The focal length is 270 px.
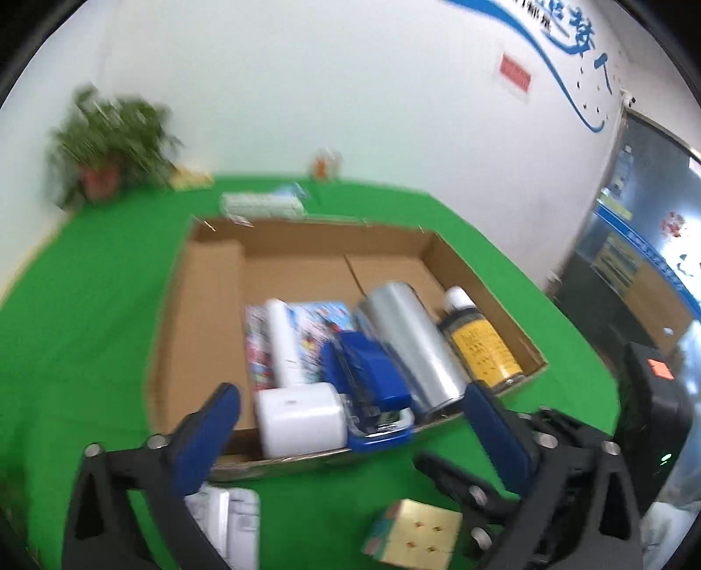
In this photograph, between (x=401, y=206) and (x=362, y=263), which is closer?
(x=362, y=263)

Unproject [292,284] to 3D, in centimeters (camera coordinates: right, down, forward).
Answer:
(-9.3, -3.1, 41.7)

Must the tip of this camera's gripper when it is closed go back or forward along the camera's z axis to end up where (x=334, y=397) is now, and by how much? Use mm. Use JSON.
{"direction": "forward", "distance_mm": 61}

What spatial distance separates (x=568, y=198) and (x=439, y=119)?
1.434 meters

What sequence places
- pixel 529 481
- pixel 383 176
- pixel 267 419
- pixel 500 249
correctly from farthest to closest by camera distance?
pixel 500 249, pixel 383 176, pixel 267 419, pixel 529 481

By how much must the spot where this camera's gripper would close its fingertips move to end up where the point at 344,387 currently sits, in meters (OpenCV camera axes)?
(-0.005, 0.033, 0.082)

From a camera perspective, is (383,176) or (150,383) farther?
(383,176)

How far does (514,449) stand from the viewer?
67 mm

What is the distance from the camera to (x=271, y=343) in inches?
9.78

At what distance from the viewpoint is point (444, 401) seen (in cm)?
21.9

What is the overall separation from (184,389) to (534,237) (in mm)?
2145

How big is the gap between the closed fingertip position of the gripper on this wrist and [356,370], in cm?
8.2

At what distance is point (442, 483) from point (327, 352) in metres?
0.154

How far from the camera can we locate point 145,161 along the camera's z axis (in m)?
0.565

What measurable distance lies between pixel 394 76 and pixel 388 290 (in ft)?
3.022

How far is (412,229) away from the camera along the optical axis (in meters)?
0.513

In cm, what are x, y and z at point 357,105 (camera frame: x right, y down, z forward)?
(2.3, -70.9, 77.2)

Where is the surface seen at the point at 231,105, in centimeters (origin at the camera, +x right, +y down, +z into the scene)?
(-39.2, -65.2, 64.1)

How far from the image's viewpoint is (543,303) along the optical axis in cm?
59.5

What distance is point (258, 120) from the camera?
71.1 cm

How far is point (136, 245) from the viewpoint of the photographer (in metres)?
0.413

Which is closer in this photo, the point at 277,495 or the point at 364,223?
the point at 277,495

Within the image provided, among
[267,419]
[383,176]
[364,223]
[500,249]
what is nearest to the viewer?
[267,419]

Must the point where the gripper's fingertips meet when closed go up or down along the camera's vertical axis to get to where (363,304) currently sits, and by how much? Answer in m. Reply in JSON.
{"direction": "up", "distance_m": 0.033}

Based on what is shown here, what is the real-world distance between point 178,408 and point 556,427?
29.5 centimetres

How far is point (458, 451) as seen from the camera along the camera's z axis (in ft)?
0.862

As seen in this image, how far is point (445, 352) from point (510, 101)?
138.4 cm
